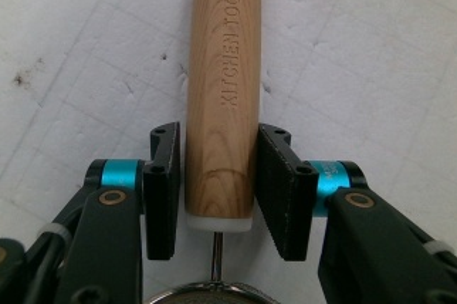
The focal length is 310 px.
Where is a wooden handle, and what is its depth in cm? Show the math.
Position in the image: (226, 20)
Opposite edges: (189, 88), (259, 91)
Apparent size = sqrt((259 - 189)^2 + (91 - 88)^2) = 70 px
Physical size: about 2.0 cm
Depth = focal length * physical size / apparent size = 310 * 2.0 / 70 = 8.9 cm
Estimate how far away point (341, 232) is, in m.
0.06
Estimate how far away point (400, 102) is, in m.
0.11
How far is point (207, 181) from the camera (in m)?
0.08
